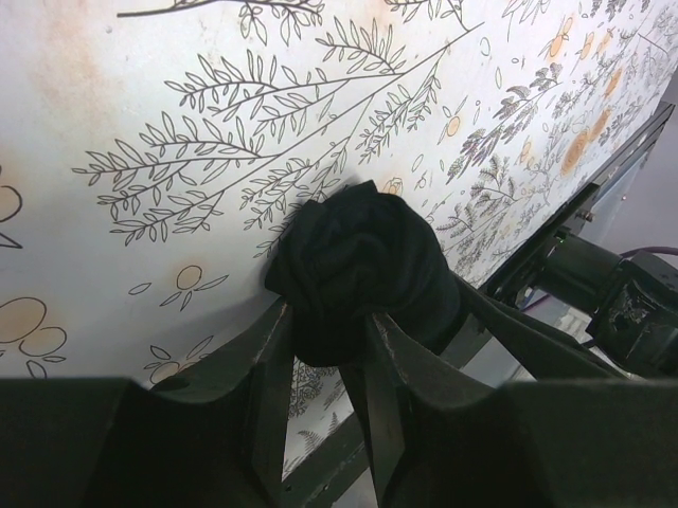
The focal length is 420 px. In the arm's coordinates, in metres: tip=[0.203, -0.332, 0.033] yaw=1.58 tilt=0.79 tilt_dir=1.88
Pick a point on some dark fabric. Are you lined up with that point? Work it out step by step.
Dark fabric: pixel (358, 254)
Spot straight below the gripper: (326, 308)
Gap right in the picture ≈ 0.011 m
Gap up in the picture ≈ 0.020 m
Picture right, in the arm's axes = (cos(yaw), sin(yaw)) = (cos(1.58), sin(1.58)) = (-0.009, 1.000)
Picture up, in the arm's axes = (-sin(yaw), cos(yaw)) = (-1.000, -0.009)
Move = gap right × picture right + gap up × picture up = 0.011 × (-0.009, 1.000) + 0.020 × (-1.000, -0.009) = (-0.020, 0.011) m
New position = tip + move = (0.203, -0.332) + (-0.020, 0.011) = (0.183, -0.321) m
Length of the move = √((-0.020)² + 0.011²) = 0.023 m
Lined up (within 0.02 m)? 0.023 ≥ 0.02, so no
